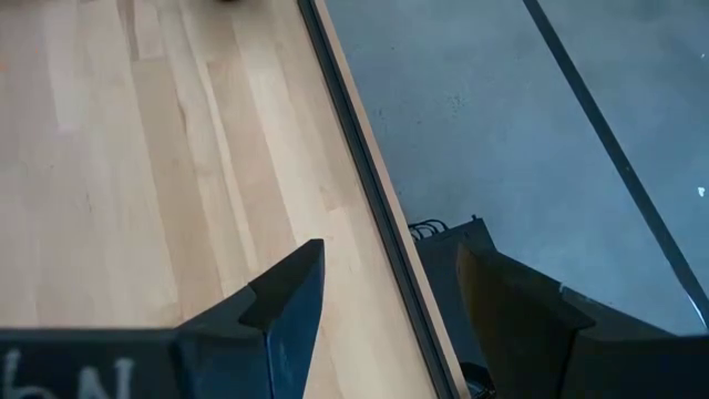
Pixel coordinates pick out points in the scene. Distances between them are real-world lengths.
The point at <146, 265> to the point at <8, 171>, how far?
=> About 7.9 inches.
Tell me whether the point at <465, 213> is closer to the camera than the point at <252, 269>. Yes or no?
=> No.
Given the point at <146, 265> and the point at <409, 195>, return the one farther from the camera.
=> The point at <409, 195>.
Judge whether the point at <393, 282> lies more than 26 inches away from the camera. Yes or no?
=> No.
